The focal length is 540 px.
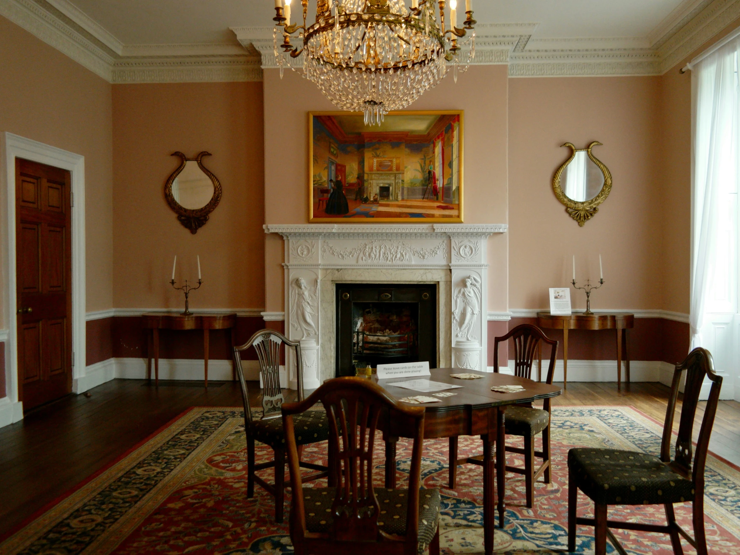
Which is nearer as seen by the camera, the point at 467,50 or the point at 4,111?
the point at 4,111

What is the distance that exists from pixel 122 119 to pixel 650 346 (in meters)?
6.64

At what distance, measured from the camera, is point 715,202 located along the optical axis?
4988 mm

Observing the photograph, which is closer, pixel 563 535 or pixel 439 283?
pixel 563 535

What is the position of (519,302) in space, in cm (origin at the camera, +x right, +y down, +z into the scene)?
(171, 29, 617)

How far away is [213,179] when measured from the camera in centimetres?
632

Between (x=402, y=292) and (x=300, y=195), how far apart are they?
153cm

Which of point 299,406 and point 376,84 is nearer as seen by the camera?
point 299,406

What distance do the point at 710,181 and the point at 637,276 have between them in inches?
56.4

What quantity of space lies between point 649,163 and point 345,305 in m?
3.79

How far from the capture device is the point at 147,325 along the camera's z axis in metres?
6.03

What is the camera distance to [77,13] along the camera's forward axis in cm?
537

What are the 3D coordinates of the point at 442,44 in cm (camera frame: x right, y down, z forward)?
(42, -134, 310)

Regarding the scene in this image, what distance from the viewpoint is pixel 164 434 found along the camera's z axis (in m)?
4.27

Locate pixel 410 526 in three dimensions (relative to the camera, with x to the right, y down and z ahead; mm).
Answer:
(135, 826, 1793)

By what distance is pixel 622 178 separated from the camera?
6064mm

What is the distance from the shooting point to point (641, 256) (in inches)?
239

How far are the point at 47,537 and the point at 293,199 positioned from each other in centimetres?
396

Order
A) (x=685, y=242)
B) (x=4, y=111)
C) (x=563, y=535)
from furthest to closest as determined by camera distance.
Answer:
(x=685, y=242) → (x=4, y=111) → (x=563, y=535)

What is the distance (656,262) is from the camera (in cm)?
604

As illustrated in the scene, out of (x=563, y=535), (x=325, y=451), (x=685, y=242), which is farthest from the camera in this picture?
(x=685, y=242)

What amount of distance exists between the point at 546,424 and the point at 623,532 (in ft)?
2.24

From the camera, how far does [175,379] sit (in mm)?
6401
